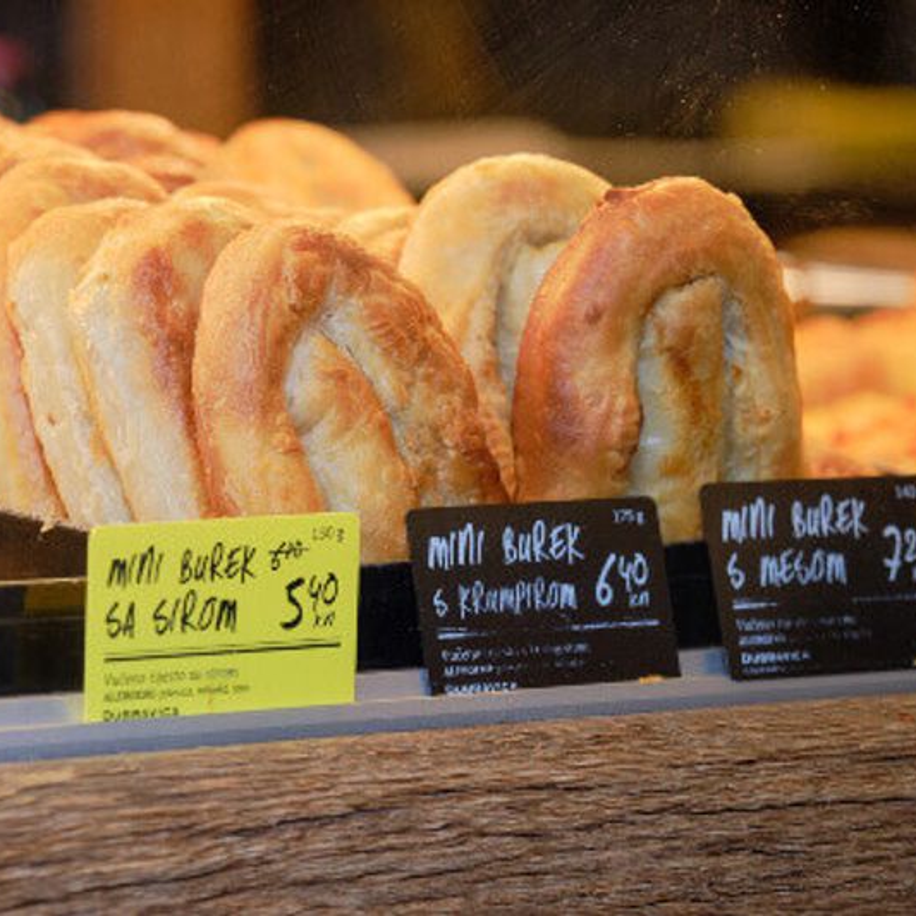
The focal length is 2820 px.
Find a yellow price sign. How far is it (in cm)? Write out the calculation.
Position in the image: (222, 616)
Opposite edges: (88, 636), (356, 595)
Span in pixels = √((356 - 88)² + (636 - 595)²) = 271 px
Physical span ≈ 8.0 cm
Distance from the camera = focal length × physical span / span in pixels = 2820 × 8.0 / 271 = 83.2 cm
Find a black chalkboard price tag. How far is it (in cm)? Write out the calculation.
Position in the image: (542, 595)
Opposite edges: (415, 592), (665, 595)
Span in pixels = √((665 - 415)² + (595 - 592)²) = 250 px
Physical span ≈ 7.8 cm
Distance from the camera = focal length × physical span / span in pixels = 2820 × 7.8 / 250 = 88.0 cm
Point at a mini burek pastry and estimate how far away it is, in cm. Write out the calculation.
Position in the image: (659, 358)
Opposite edges: (617, 495), (703, 183)
Span in pixels = √((703 - 617)² + (495 - 183)²) = 324 px
Physical span ≈ 11.2 cm
Distance from the camera = focal length × physical span / span in pixels = 2820 × 11.2 / 324 = 97.5 cm
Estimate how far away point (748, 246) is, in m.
0.99
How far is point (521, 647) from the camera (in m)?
0.88
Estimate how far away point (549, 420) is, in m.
0.96
